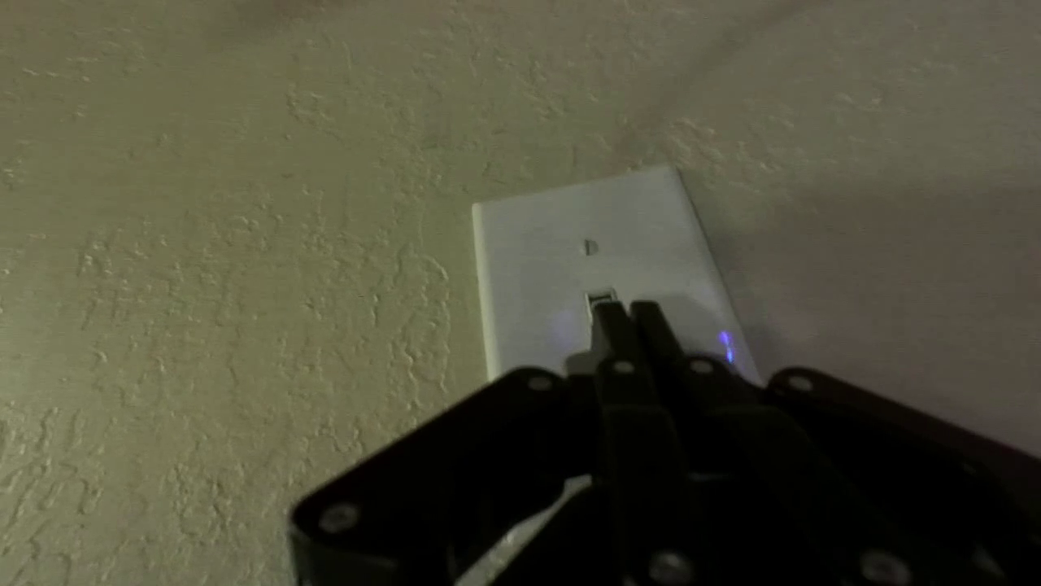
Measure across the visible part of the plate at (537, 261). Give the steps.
Physical size ≈ 8.2 cm
Edges: (479, 297), (719, 271)
Size in the image = √((719 − 479)² + (297 − 271)²) = 241 px
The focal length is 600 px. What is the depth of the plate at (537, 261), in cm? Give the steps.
Distance = focal length × physical size / size in the image = 600 × 8.2 / 241 = 20.4 cm
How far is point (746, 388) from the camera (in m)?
0.12
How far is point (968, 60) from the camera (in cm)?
23.7
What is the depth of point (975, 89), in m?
0.23
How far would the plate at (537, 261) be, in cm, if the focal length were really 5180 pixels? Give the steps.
Distance = focal length × physical size / size in the image = 5180 × 8.2 / 241 = 176.2 cm
